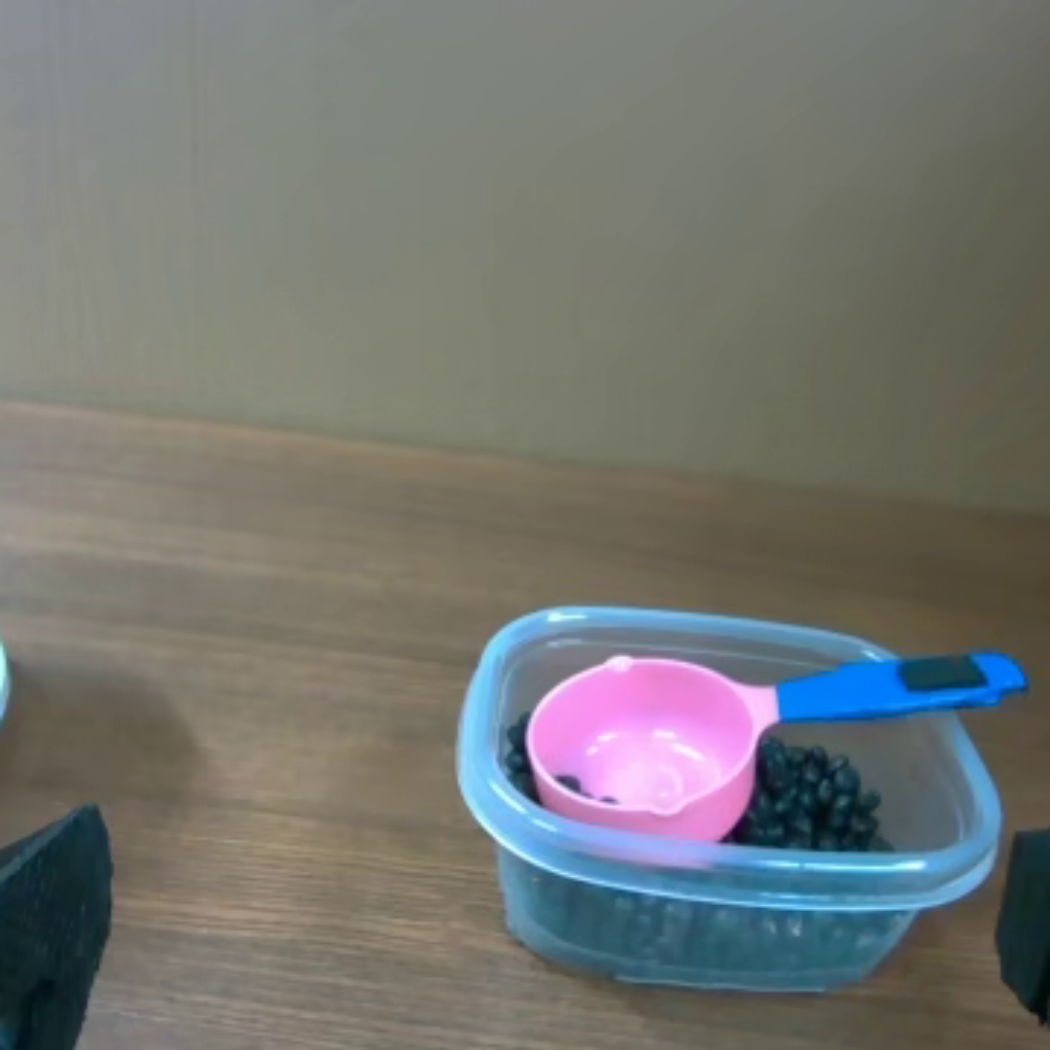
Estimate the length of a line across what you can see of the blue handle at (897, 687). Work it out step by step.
True size ≈ 7.9 cm
Endpoints: (780, 698), (1024, 677)
Size in the image = √((1024 − 780)² + (698 − 677)²) = 245 px
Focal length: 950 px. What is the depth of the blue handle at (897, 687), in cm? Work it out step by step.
Depth = focal length × true size / size in the image = 950 × 7.9 / 245 = 30.6 cm
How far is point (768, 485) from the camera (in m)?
0.642
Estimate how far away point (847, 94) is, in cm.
53.4
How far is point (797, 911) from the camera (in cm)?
26.1
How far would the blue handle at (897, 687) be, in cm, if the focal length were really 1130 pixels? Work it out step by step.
Depth = focal length × true size / size in the image = 1130 × 7.9 / 245 = 36.4 cm
